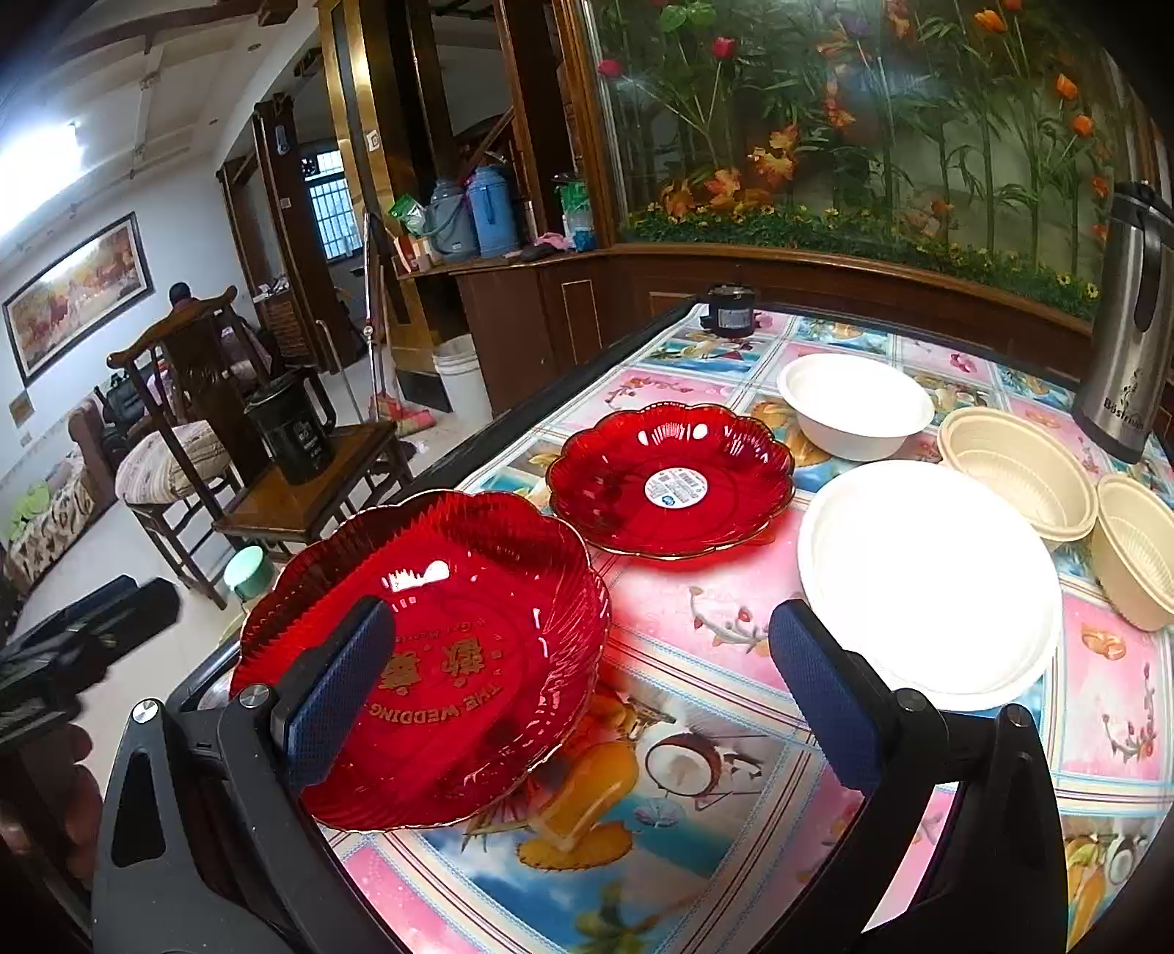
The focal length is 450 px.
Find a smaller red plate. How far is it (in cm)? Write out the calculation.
Position in the image: (672, 481)
Opposite edges: (547, 480), (792, 480)
Span in the image = 792 - 547 = 245 px
Actual span ≈ 15.8 cm
Depth = focal length · actual span / span in the image = 450 · 15.8 / 245 = 29.0 cm
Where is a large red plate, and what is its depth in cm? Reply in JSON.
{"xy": [470, 661], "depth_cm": 22.2}
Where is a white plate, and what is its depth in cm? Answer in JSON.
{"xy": [929, 580], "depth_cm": 19.9}
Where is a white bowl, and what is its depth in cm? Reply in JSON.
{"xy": [855, 408], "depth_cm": 33.4}
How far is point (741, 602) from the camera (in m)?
0.226
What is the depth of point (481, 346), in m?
1.721
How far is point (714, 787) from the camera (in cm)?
15.0
